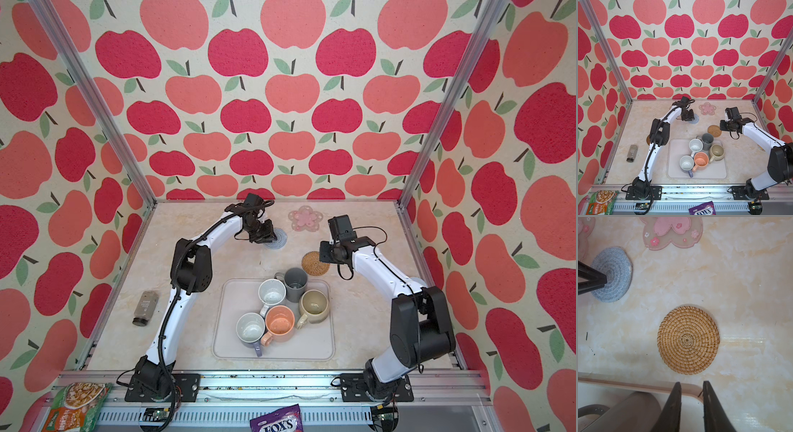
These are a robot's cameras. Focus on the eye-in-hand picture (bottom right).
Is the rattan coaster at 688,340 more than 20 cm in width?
No
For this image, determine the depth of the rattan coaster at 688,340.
20.4 cm
